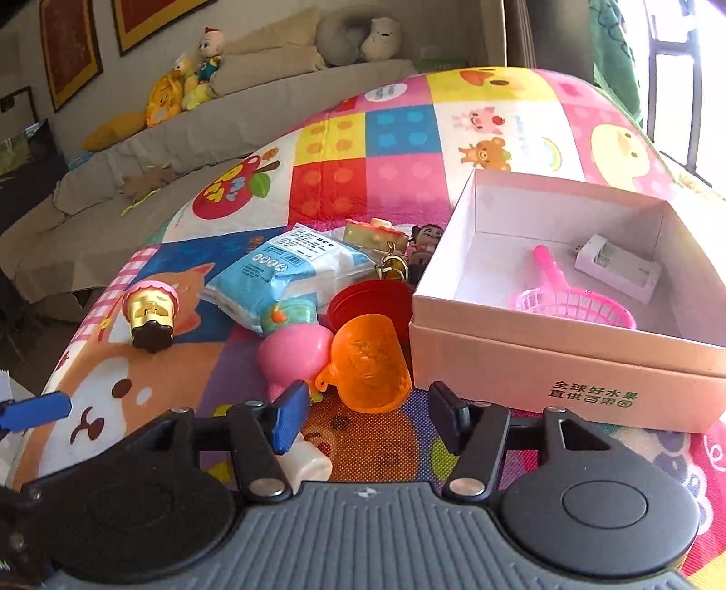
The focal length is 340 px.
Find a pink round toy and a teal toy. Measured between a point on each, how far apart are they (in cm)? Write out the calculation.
Pink round toy: at (292, 352), depth ≈ 18.8 cm
Teal toy: at (291, 316), depth ≈ 20.7 cm
Gap in the image plane ≈ 2.1 cm
Depth gap = 20.7 − 18.8 = 1.9 cm
Distance = √(gap in the image plane² + depth gap²) = √(2.1² + 1.9²) = 2.8 cm
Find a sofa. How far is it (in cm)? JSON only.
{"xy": [181, 149], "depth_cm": 117.8}
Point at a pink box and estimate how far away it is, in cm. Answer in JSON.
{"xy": [558, 377], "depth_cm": 14.0}
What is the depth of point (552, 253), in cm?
27.5
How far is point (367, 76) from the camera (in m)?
0.94
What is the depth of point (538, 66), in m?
0.68
